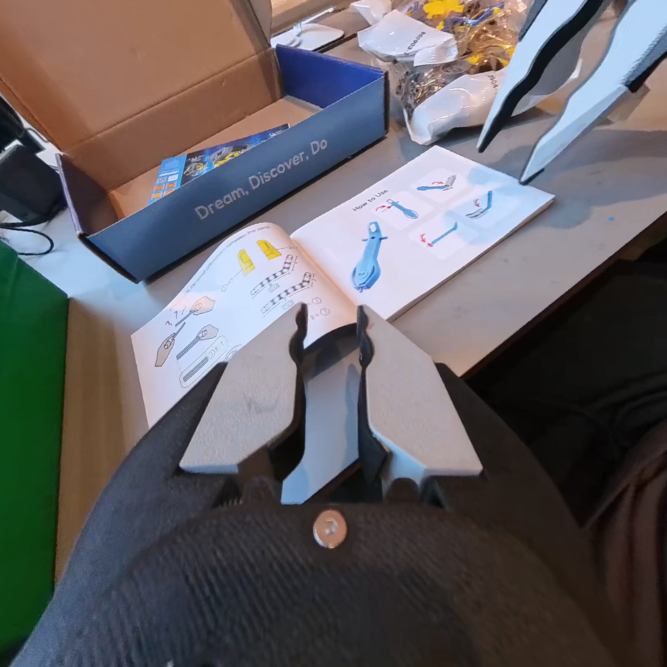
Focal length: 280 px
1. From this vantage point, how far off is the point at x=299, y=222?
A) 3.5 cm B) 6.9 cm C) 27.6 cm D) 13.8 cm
C)
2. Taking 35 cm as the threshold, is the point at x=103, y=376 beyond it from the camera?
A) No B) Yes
A)
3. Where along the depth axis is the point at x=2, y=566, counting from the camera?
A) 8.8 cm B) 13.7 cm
B)
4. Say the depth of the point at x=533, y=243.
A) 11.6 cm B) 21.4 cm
B)
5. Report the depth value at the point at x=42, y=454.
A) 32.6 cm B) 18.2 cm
B)
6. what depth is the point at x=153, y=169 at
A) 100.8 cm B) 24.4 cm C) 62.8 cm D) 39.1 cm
D)
